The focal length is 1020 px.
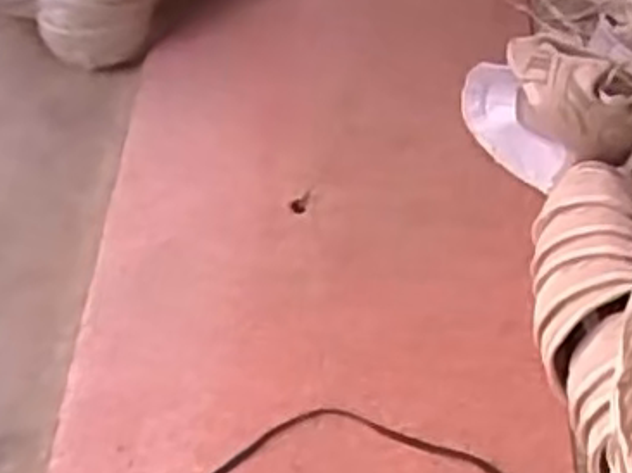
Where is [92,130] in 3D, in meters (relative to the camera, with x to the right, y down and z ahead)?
(-0.275, -0.134, 1.298)

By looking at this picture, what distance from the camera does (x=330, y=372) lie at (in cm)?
103.3

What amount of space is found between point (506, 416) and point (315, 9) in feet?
2.110

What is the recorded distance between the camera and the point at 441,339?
1.050 m

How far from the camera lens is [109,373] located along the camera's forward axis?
1072mm

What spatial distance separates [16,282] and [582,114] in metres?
0.636

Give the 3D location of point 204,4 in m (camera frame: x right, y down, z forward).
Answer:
(-0.150, -0.312, 1.367)

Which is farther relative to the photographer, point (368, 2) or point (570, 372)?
point (368, 2)

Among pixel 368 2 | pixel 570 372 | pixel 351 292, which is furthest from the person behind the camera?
pixel 368 2

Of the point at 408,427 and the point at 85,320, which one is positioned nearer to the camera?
the point at 408,427

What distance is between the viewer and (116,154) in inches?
49.93

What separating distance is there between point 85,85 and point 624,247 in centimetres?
74.8

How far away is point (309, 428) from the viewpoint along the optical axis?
998 millimetres

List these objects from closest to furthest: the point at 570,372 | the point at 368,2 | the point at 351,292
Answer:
the point at 570,372, the point at 351,292, the point at 368,2

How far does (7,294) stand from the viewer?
116.3 cm

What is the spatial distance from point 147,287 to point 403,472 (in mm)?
349

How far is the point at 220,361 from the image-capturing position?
106.2 centimetres

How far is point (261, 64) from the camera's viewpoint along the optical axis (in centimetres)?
131.6

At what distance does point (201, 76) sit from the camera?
1313 mm

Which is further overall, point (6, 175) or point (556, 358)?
point (6, 175)

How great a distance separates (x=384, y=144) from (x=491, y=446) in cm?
39.3

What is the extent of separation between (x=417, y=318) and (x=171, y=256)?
0.280 m

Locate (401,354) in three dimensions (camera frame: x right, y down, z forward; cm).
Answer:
(8.8, 11.8, 104.6)
